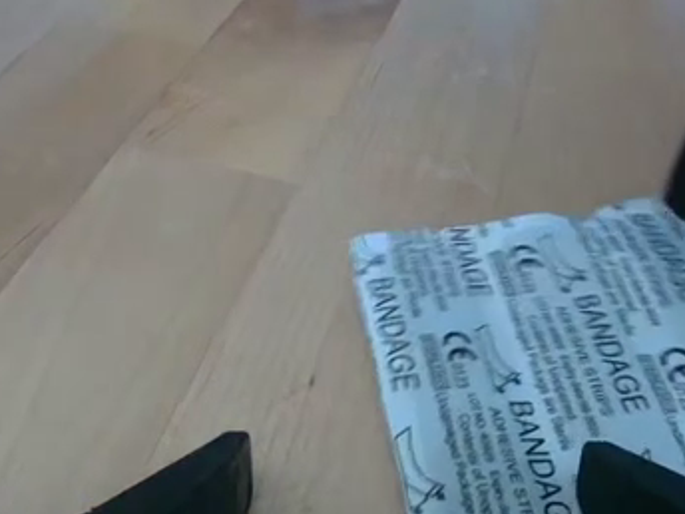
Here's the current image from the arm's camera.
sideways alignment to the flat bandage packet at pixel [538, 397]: 1.9 cm right.
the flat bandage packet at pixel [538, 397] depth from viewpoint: 10.2 cm.
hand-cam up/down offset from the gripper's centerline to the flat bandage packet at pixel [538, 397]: 1.4 cm up.
